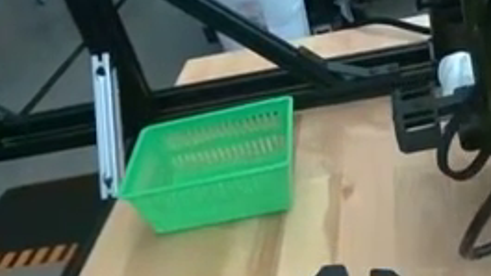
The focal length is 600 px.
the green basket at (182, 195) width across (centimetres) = 15.9
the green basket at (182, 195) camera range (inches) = 19.9
